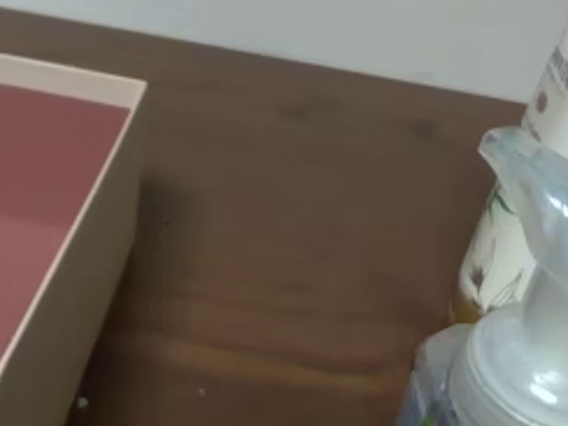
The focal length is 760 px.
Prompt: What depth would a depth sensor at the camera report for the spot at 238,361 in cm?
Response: roughly 33.4 centimeters

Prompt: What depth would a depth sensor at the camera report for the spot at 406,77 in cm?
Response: roughly 61.3 centimeters

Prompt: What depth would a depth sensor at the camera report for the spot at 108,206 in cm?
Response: roughly 29.1 centimeters

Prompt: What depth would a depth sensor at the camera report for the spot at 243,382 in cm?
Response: roughly 32.5 centimeters

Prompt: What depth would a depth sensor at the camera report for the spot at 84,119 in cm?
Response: roughly 34.7 centimeters

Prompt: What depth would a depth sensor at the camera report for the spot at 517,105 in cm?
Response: roughly 60.8 centimeters

